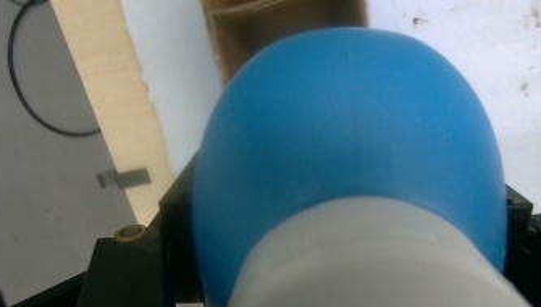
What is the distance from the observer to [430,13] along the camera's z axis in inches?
14.08

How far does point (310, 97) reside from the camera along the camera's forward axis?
8.0cm

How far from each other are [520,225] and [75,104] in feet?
4.135

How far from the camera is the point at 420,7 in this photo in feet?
1.169

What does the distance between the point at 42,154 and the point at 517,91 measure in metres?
1.319

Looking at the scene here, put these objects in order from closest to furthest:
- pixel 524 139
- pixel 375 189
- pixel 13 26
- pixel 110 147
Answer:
pixel 375 189 < pixel 524 139 < pixel 110 147 < pixel 13 26

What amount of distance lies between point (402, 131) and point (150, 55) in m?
0.380

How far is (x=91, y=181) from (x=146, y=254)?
1278mm

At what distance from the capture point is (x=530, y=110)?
0.377m

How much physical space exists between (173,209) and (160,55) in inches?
13.63

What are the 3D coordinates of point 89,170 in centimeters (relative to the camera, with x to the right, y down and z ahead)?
(-60.1, 5.7, 120.6)

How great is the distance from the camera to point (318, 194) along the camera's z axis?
0.075 m

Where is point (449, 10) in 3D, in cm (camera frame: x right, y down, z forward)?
(18.8, -15.0, 35.5)

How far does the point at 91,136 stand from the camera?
1.165 m

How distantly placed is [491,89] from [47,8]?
117.0 cm

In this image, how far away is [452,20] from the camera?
0.357m

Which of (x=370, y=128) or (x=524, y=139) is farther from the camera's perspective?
(x=524, y=139)

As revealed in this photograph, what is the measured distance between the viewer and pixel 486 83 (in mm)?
373

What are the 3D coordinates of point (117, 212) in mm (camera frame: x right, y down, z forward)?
(-531, 205, 1250)

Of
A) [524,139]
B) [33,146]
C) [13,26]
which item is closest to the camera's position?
[524,139]

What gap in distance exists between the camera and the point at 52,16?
3.467ft

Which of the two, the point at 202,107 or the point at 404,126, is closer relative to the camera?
the point at 404,126
